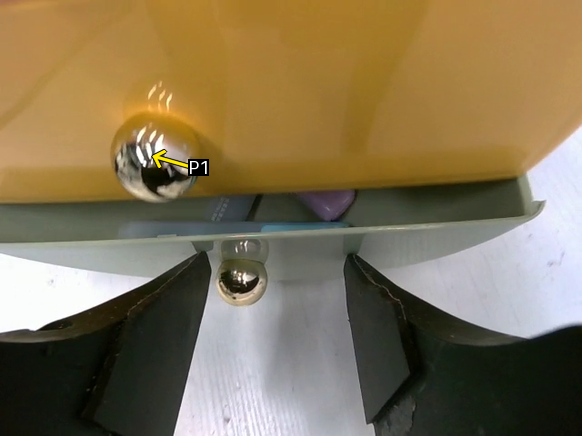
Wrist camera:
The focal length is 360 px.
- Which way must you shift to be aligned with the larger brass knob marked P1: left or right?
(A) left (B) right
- (A)
